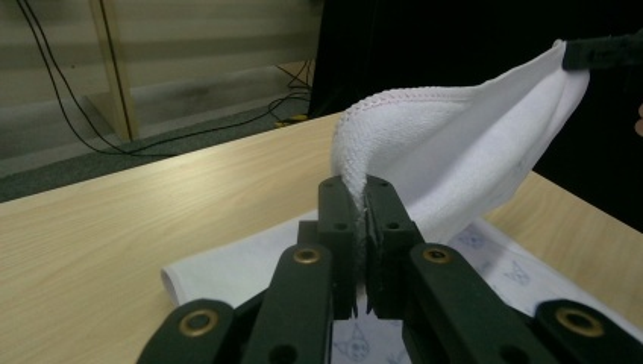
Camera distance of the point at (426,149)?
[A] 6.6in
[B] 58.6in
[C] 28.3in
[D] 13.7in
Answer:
A
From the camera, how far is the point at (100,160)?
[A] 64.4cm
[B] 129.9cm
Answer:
B
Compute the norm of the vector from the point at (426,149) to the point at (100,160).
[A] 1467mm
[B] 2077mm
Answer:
A
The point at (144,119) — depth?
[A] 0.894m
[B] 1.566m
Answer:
B
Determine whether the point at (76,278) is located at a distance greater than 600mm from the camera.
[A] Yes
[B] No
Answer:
B
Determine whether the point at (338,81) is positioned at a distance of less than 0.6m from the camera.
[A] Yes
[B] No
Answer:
B
